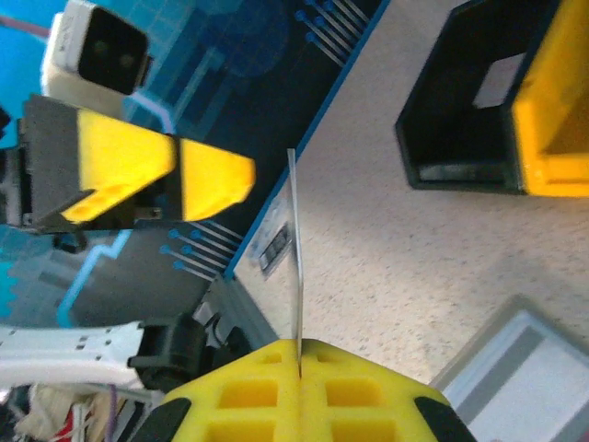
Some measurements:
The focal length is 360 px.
Prompt: Estimate depth: the spot at (541, 288). [inches] Leave out the unit.
Response: 9.9

Prompt: Estimate depth: the spot at (132, 122). [inches] Leave out the unit.
Response: 25.6

Prompt: Estimate depth: the spot at (127, 187). [inches] Leave out the unit.
Response: 6.4

